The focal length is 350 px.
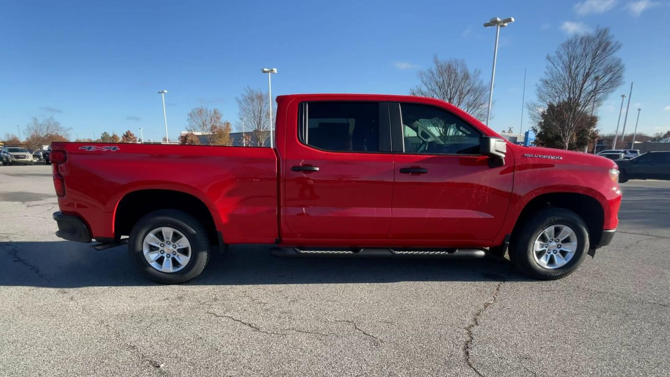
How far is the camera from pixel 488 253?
4.78 metres

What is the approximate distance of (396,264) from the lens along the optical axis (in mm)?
4375

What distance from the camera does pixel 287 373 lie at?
91.5 inches

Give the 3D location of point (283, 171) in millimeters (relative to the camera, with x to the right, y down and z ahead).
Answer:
(-517, -165, 3516)

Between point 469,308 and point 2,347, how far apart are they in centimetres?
372

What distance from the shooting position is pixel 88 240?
12.0ft

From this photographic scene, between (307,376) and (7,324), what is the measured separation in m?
2.60

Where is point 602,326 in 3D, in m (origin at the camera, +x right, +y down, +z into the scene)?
(2.23, 1.15, 2.94)

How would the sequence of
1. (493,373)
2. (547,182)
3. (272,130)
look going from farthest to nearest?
1. (272,130)
2. (547,182)
3. (493,373)

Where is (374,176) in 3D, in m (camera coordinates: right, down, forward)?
(0.40, -0.12, 3.52)

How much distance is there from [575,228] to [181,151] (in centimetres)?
420

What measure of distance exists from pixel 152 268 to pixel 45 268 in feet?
5.39

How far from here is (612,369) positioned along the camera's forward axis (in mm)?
2387

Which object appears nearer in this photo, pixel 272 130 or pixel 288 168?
pixel 288 168

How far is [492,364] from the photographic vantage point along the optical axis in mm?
2424

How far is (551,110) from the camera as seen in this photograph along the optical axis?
25562 mm

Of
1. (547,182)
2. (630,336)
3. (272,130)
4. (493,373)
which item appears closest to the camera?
(493,373)

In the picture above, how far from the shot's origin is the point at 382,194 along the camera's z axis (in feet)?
11.7

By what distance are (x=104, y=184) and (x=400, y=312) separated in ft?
10.3

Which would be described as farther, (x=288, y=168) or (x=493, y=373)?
(x=288, y=168)

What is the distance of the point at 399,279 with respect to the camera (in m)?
3.91

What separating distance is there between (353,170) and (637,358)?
2.61 metres

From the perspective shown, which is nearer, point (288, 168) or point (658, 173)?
point (288, 168)
